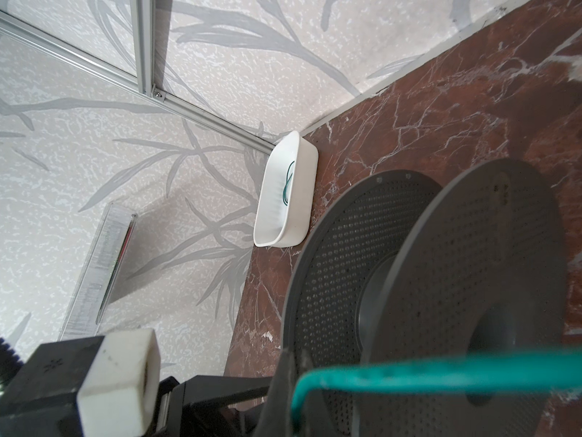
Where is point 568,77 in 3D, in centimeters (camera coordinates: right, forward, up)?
(24.6, 21.7, 11.7)

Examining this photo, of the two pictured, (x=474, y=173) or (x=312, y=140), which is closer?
(x=474, y=173)

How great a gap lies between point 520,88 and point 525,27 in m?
0.067

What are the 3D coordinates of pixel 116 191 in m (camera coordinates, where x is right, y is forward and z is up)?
(-0.462, 0.655, 0.067)

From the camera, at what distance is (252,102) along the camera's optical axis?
643 millimetres

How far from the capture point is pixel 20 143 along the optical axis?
0.569 metres

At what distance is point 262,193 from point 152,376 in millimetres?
536

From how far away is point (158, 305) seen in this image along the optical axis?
697 mm

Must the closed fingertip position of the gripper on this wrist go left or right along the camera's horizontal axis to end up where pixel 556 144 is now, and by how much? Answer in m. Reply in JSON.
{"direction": "right", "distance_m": 0.232}

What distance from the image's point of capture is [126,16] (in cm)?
47.3

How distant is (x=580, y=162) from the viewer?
0.644ft

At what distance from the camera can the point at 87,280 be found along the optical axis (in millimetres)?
588

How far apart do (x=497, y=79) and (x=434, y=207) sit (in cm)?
28.3

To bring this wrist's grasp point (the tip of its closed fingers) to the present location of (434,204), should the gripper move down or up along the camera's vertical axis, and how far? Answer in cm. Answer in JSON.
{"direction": "up", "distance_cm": 5.6}

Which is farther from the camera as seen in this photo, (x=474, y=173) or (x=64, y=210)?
(x=64, y=210)

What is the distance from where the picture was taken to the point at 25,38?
1.846 ft

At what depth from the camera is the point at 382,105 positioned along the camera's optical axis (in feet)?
1.364

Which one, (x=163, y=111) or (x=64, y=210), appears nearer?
(x=64, y=210)

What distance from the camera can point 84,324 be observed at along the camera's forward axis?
0.572 meters

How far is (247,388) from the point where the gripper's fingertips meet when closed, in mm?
89

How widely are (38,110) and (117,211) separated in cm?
29.0

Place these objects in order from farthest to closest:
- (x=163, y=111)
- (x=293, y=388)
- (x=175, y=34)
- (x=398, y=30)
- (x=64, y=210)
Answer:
(x=163, y=111), (x=64, y=210), (x=175, y=34), (x=398, y=30), (x=293, y=388)

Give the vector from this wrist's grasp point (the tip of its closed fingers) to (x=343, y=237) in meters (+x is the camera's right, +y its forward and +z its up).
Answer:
(0.034, 0.063, 0.040)

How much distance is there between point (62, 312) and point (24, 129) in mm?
411

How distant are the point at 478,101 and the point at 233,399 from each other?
0.364 metres

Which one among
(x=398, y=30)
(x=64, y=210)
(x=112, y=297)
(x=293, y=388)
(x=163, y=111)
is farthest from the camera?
(x=163, y=111)

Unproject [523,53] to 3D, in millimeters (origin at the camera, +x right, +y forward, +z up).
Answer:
(240, 253, 159)
